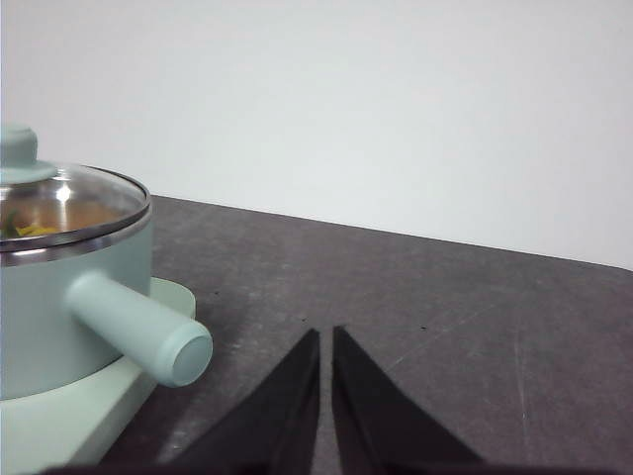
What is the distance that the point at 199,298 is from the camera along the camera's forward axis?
0.475m

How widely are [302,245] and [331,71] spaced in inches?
10.53

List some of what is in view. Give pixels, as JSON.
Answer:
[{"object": "pumpkin", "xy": [31, 228]}]

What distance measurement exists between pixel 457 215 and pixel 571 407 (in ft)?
1.269

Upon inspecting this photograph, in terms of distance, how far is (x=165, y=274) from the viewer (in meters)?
0.514

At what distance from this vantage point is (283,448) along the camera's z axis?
7.2 centimetres

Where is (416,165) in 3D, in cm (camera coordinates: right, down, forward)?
(14.7, -11.1, 70.6)

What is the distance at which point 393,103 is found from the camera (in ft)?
2.224

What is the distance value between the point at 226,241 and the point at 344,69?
311 millimetres

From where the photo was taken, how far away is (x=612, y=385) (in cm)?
41.9

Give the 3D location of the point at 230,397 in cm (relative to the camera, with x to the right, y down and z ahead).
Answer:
(-7.2, 12.4, 34.3)

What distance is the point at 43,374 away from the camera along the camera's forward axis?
0.806ft

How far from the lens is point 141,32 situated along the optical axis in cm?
69.2

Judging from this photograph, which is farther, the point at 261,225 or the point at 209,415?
the point at 261,225

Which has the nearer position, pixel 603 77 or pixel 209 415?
pixel 209 415

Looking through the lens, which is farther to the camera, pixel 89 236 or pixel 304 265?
pixel 304 265

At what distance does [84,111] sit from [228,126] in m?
0.250

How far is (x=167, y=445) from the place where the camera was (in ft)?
0.967
